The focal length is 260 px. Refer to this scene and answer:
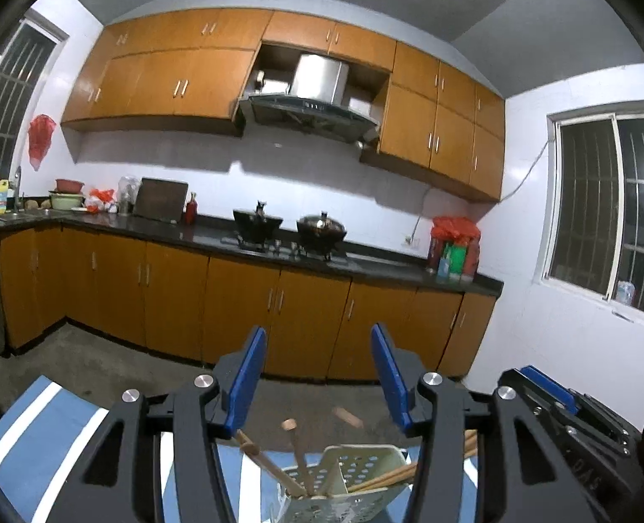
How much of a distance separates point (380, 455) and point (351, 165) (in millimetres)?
1883

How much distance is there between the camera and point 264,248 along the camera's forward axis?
141.2 cm

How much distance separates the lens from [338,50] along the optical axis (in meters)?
1.312

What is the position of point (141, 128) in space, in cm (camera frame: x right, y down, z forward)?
(-140.7, -104.5, 146.1)

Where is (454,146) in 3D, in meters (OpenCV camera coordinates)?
(0.948, -0.830, 1.559)

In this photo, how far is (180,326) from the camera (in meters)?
1.289

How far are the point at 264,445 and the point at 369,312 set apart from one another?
91.7cm

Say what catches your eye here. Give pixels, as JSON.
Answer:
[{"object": "chopsticks", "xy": [386, 479]}, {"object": "holder", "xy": [342, 487]}]

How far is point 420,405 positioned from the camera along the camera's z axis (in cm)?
7.2

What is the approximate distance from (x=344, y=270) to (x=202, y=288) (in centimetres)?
76.9

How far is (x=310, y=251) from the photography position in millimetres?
1568

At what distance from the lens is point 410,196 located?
6.447 feet

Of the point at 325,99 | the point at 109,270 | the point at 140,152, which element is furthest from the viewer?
the point at 140,152

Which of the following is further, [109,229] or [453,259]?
[453,259]

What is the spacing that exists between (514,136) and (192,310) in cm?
264.5

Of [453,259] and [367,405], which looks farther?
[453,259]

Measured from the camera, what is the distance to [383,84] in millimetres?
1545

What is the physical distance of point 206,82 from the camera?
1.227 m
